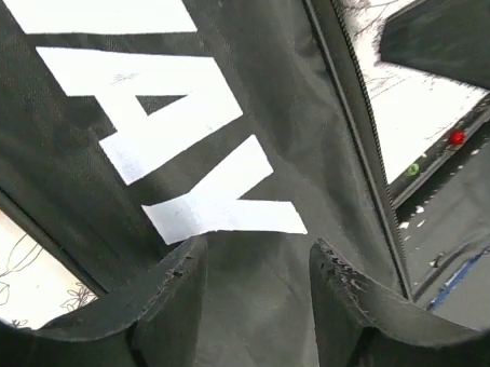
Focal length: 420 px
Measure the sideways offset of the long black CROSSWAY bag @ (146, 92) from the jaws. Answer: left 0.037 metres
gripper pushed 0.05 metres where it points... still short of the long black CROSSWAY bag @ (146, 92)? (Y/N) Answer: N
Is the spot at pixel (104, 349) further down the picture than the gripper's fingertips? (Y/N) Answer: Y
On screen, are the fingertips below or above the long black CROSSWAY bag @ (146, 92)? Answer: below
